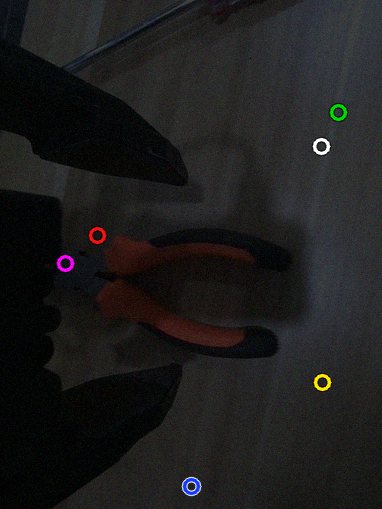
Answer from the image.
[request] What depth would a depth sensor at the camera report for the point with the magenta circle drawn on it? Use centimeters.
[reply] 15.2
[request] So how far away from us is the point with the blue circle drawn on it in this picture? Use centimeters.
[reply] 14.3
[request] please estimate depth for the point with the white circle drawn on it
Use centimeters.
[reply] 14.4
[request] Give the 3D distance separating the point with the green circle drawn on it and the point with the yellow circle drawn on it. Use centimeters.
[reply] 12.1
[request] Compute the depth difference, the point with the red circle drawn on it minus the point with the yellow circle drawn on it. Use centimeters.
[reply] 2.7
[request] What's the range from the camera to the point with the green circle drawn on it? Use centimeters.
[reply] 14.3
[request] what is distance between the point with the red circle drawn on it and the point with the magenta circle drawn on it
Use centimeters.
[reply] 2.2
